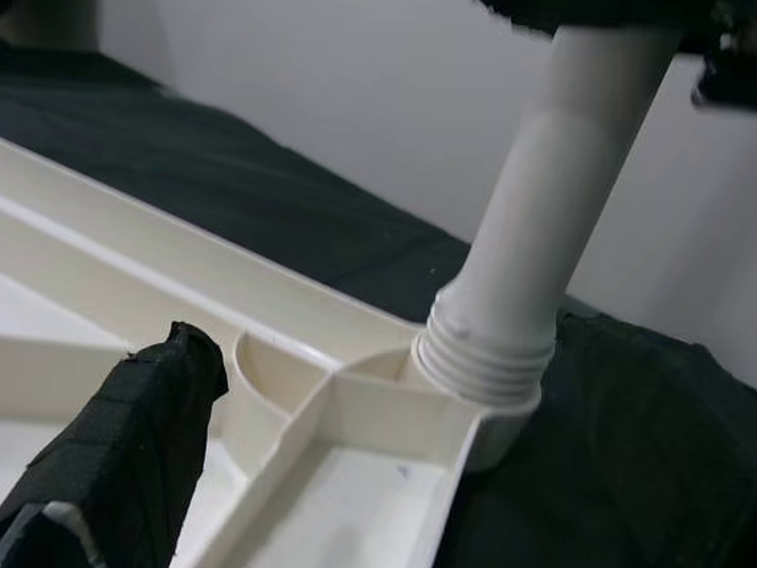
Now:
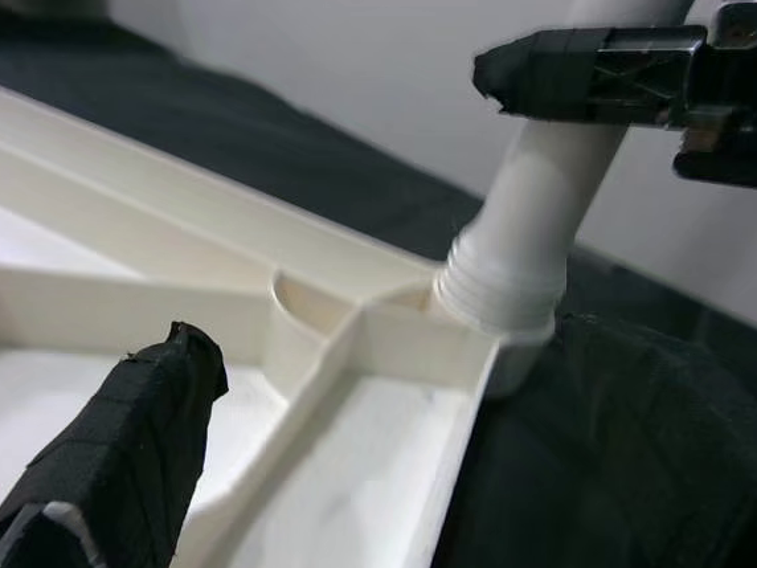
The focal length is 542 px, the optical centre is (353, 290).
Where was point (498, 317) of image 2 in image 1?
[481, 384]
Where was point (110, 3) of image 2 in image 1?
[101, 34]
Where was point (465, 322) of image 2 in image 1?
[445, 390]
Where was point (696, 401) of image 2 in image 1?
on the gripper
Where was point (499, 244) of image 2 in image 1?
[481, 308]
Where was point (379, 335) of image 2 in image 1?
[351, 405]
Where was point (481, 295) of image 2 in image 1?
[461, 362]
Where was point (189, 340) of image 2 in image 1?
on the gripper
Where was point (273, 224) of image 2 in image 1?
[244, 278]
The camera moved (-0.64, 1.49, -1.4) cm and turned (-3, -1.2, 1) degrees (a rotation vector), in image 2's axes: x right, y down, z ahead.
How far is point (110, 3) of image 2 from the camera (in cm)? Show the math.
In image 1: (101, 34)
Lens distortion: small
With the camera's turn undone = (101, 34) rotated by (3, 1.2, -1) degrees = (104, 6)
Parallax in x = 104 − 110 = -6 px, too small to triangulate
Estimated depth ≈ 86.7 cm
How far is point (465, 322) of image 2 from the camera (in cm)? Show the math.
In image 1: (445, 390)
Lens distortion: small
With the camera's turn undone = (445, 390) rotated by (3, 1.2, -1) degrees = (457, 360)
Parallax in y = 360 − 322 = 38 px
Pixels from centre = 360 − 290 = 70 px
Depth = (focal length × move down − pixels from centre × move ahead) ÷ parallax = (542 × 1.49 − 70 × (-1.4)) ÷ 38 = (807.58 − (-98)) ÷ 38 = 905.58 ÷ 38 = 23.8 cm
